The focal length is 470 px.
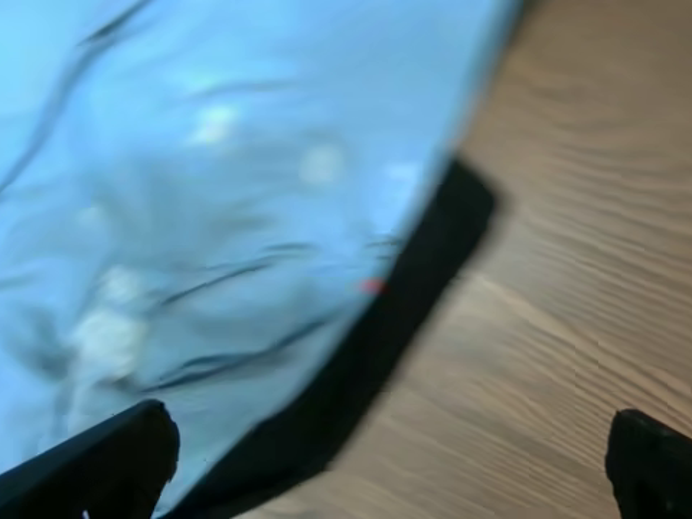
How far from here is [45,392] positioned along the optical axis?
0.819ft

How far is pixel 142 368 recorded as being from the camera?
0.25 m

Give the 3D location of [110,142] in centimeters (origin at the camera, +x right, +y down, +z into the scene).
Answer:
(-11.6, -5.8, 24.4)

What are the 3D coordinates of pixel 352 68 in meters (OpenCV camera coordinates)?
(0.004, -0.100, 0.247)

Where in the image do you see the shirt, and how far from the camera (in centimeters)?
(176, 189), 24.5 centimeters

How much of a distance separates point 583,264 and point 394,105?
145mm

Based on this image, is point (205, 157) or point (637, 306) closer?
point (205, 157)

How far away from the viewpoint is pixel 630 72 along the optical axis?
0.874 ft

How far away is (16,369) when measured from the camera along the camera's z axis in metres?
0.25

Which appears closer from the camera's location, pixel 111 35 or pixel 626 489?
pixel 626 489

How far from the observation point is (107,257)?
250 mm

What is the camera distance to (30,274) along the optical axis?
25.0 centimetres

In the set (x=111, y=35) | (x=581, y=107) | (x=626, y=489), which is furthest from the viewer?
(x=581, y=107)

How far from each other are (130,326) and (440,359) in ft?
0.55

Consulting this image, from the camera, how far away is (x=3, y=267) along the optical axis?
0.817 feet

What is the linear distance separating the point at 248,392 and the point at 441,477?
0.12 m

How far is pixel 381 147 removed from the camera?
0.25m

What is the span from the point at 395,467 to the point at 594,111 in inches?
9.47
